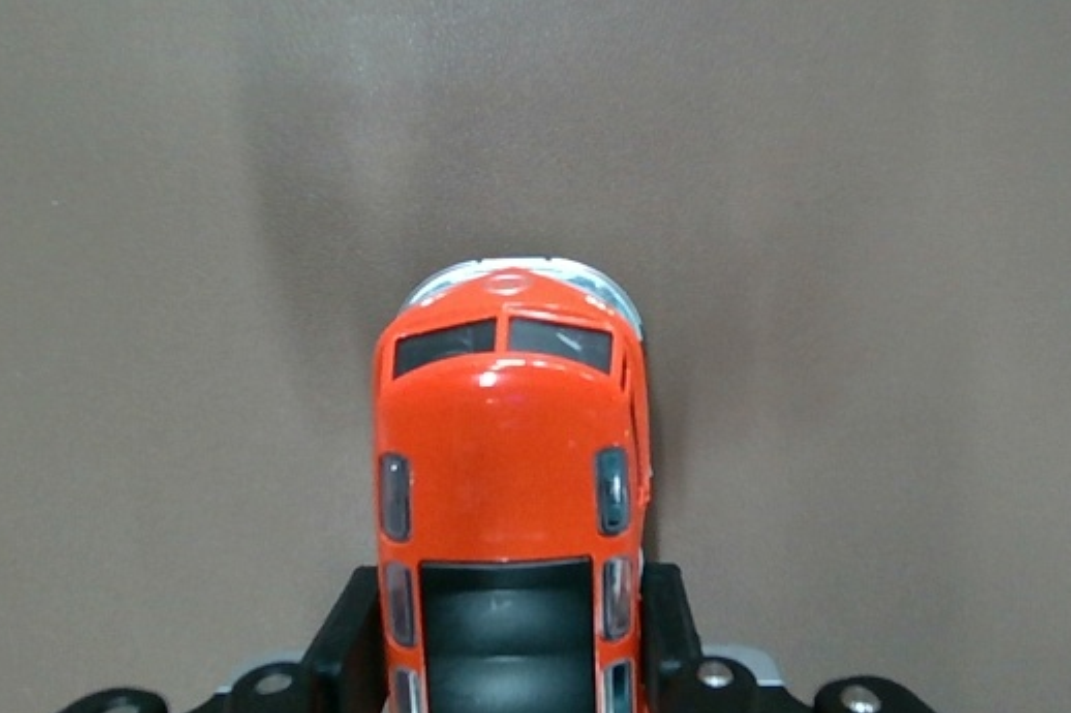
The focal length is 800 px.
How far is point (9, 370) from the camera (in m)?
0.159
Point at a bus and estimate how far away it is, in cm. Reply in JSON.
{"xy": [513, 472], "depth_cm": 11.8}
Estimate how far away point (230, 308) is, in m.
0.158
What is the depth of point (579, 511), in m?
0.120
